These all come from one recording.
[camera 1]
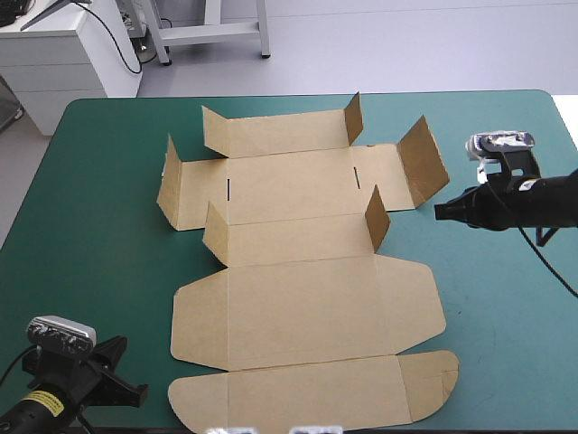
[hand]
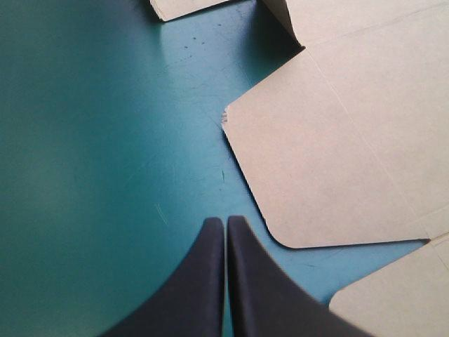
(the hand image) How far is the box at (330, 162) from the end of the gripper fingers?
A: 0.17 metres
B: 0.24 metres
A
